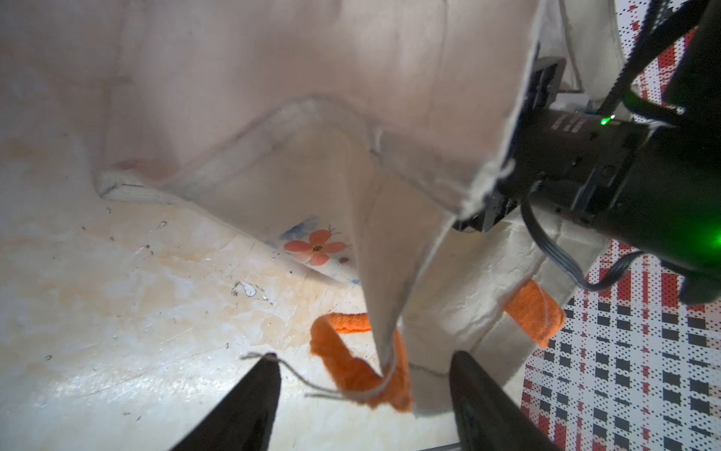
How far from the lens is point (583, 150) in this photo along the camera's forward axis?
0.128 m

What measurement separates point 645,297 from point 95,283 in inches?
36.02

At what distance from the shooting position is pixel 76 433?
16.8 cm

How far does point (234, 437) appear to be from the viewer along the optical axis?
0.064 m

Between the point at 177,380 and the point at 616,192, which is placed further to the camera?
the point at 177,380

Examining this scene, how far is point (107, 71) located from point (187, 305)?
17.0 cm

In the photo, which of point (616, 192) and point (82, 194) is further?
point (82, 194)

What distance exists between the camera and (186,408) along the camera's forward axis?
0.672ft

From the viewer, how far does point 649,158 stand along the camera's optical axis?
0.371 ft

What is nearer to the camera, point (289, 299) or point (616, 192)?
point (616, 192)

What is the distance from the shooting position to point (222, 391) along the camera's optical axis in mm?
221

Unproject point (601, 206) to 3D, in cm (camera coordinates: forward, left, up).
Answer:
(12.4, -11.7, 0.8)

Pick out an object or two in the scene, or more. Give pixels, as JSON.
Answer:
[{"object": "bag", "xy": [273, 97]}]

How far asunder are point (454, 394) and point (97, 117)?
0.869 feet

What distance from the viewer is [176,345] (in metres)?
0.201

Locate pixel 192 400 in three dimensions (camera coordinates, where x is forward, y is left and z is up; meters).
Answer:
(0.207, 0.141, -0.137)

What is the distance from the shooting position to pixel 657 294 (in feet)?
1.822

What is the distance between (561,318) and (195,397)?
29.3 centimetres
